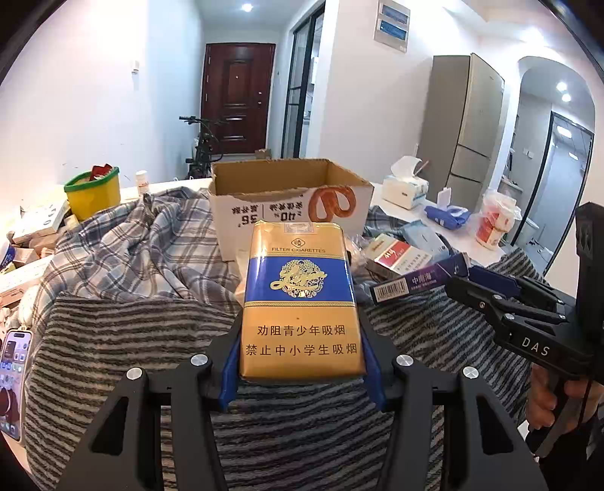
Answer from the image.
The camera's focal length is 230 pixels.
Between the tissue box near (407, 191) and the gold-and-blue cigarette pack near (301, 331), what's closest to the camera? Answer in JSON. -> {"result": "gold-and-blue cigarette pack"}
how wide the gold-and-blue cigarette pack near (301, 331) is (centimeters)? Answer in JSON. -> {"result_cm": 5.0}
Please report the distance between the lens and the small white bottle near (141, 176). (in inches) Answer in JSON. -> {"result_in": 17.3}
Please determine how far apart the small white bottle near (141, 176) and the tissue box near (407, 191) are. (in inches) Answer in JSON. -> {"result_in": 25.9}
